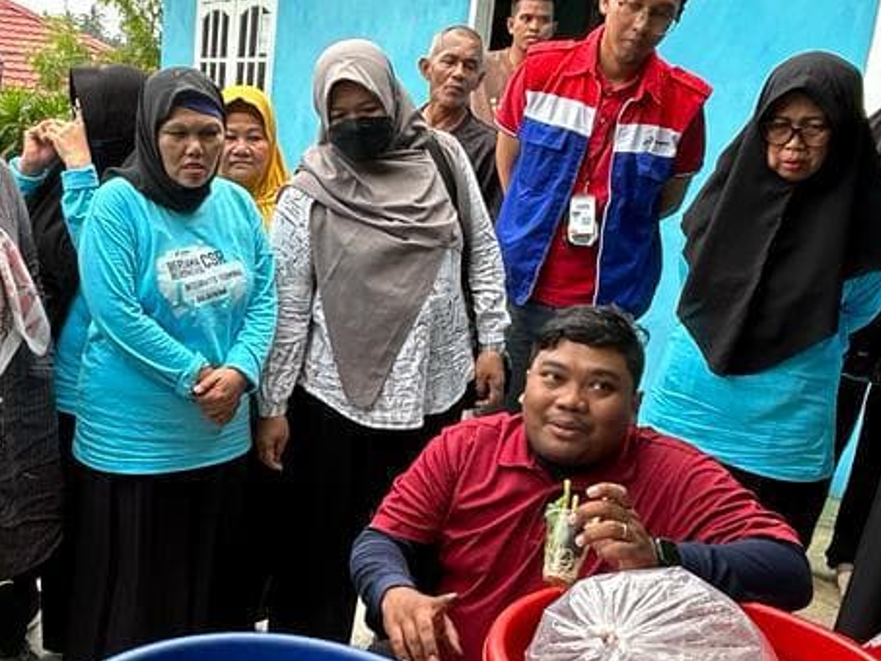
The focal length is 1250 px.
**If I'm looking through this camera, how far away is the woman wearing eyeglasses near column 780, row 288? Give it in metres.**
2.37

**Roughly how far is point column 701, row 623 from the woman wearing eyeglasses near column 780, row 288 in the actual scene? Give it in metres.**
1.36

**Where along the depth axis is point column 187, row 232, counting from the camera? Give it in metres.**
2.32

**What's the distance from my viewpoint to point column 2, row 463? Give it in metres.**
2.32

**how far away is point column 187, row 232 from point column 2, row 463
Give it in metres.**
0.55

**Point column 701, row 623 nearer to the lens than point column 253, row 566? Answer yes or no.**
yes

